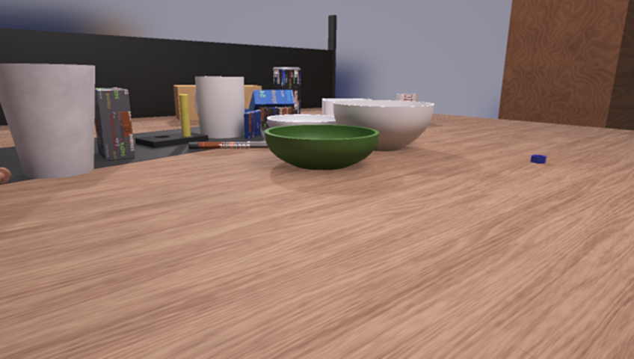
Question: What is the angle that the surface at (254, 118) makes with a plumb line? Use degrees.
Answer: 0

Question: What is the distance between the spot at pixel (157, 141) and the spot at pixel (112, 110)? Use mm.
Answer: 103

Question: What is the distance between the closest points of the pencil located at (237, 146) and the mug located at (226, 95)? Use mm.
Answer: 97

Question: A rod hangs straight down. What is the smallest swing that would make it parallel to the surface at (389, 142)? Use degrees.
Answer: 48

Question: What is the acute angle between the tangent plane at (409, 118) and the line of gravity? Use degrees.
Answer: 9

